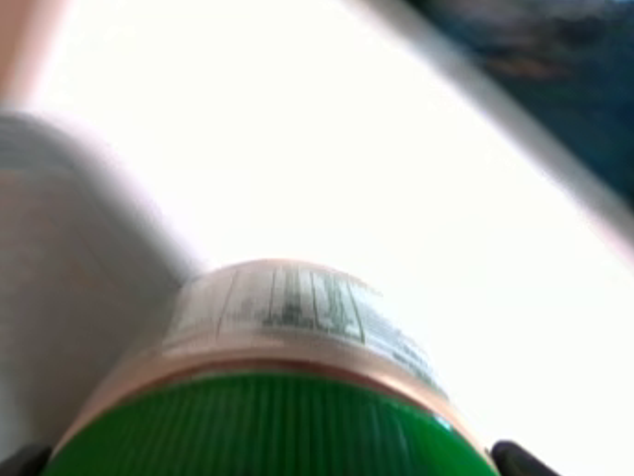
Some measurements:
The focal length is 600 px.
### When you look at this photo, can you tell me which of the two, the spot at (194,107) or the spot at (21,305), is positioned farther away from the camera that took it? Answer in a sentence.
Between the spot at (21,305) and the spot at (194,107), the one that lies farther from the camera is the spot at (194,107).

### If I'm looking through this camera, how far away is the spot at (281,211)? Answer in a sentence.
Measured from the camera, the spot at (281,211) is 61.3 centimeters away.

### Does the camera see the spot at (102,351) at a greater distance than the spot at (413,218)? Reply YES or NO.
NO

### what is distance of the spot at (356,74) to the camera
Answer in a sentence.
Seen from the camera, the spot at (356,74) lies at a depth of 54.2 centimeters.

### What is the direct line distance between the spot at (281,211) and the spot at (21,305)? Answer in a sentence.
A straight line from the spot at (281,211) to the spot at (21,305) would be 28.9 centimeters long.

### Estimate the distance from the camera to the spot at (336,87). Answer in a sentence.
Looking through the camera, the spot at (336,87) is about 55.1 centimeters away.

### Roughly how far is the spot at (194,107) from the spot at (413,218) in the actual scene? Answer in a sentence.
A string stretched from the spot at (194,107) to the spot at (413,218) would measure 24.4 centimeters.

